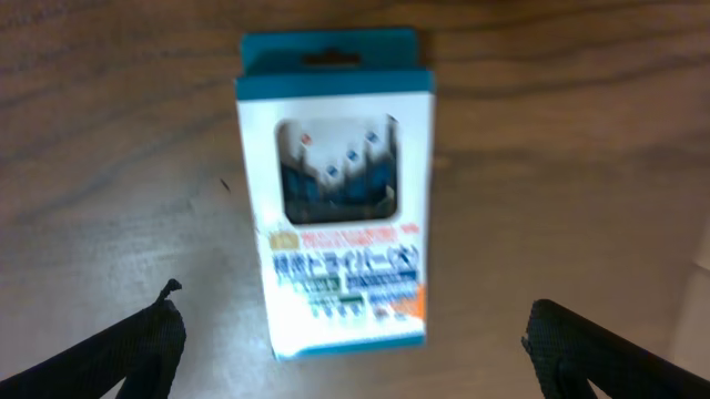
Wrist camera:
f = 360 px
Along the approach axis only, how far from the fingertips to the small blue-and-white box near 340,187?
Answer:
Along where the gripper points, the separation between its tips and the small blue-and-white box near 340,187 is 2.7 in.
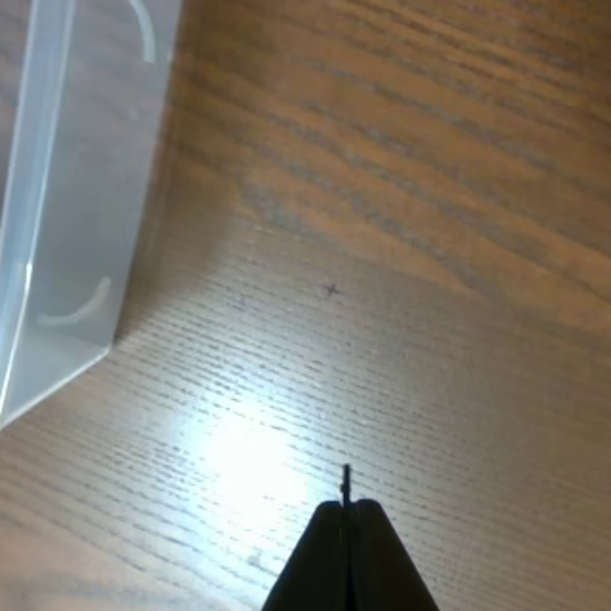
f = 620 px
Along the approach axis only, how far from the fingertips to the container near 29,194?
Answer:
Along where the gripper points, the separation between its tips and the container near 29,194 is 3.3 in.
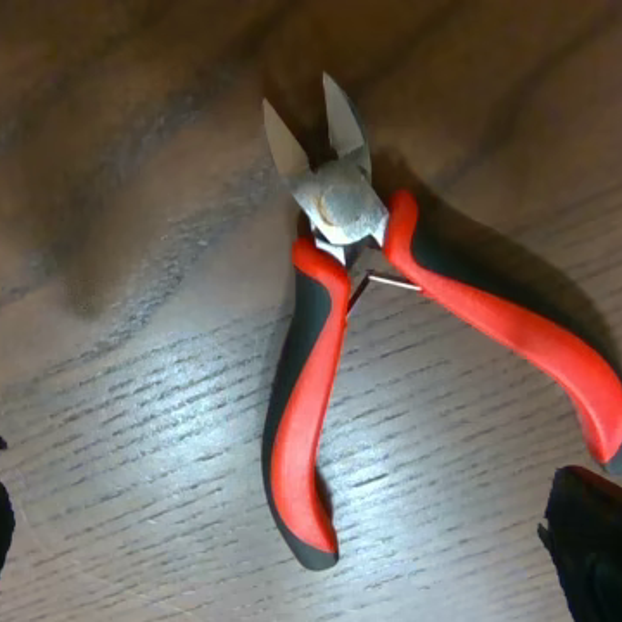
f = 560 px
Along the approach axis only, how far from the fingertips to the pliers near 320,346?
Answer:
Along where the gripper points, the separation between its tips and the pliers near 320,346 is 0.9 in.
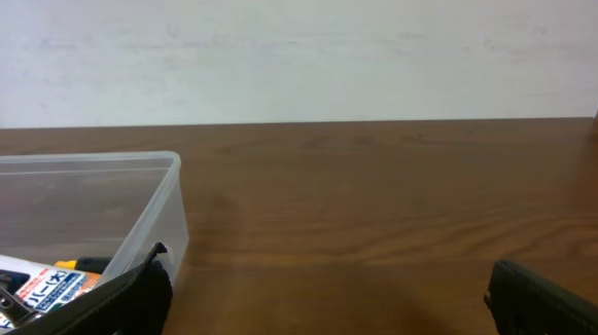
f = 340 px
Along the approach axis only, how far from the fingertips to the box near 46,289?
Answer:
Along where the gripper points, the separation between its tips and the box near 46,289 is 4.5 in.
